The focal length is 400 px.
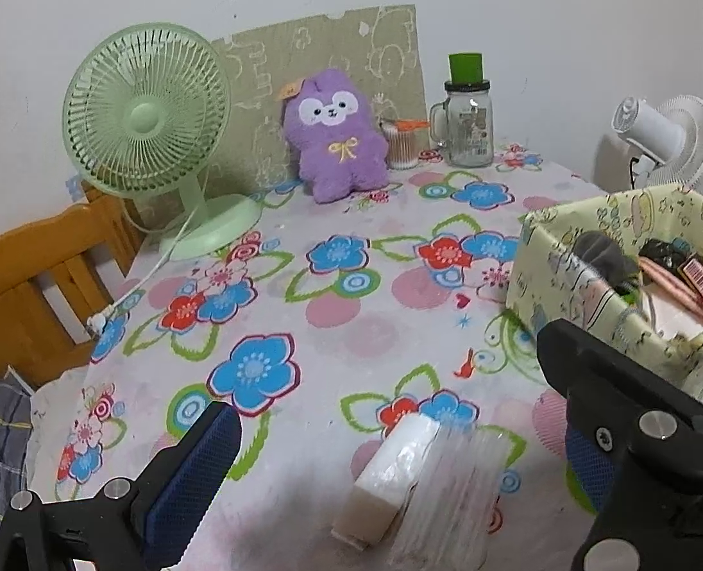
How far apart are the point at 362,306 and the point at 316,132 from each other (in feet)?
1.025

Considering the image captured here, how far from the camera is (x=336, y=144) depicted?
0.551 meters

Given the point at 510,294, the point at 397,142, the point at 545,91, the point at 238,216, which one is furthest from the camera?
the point at 545,91

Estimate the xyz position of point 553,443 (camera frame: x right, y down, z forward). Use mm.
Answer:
(129, 104, 218)

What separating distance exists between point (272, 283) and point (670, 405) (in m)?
0.411

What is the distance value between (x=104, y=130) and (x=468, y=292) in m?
0.443

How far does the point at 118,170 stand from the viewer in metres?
0.404

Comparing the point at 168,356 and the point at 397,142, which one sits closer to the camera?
the point at 168,356

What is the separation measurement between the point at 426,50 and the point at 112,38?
1.699 feet

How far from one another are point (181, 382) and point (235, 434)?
10.15 inches

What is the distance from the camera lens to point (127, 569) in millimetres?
50

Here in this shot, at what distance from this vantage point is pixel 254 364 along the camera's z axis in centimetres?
33.7

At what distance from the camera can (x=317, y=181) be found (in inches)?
22.38

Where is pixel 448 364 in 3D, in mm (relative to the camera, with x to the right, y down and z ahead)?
(74, 61, 295)

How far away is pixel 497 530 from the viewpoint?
184mm

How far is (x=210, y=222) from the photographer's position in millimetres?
562

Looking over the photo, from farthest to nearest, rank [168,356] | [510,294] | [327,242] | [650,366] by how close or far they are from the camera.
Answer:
1. [327,242]
2. [168,356]
3. [510,294]
4. [650,366]

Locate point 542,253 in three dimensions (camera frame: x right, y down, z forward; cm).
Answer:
(12.5, -2.2, 23.9)

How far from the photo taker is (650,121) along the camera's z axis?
573 mm

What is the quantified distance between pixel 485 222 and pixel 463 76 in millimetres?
251

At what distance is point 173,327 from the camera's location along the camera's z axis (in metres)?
0.405

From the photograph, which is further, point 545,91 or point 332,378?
point 545,91
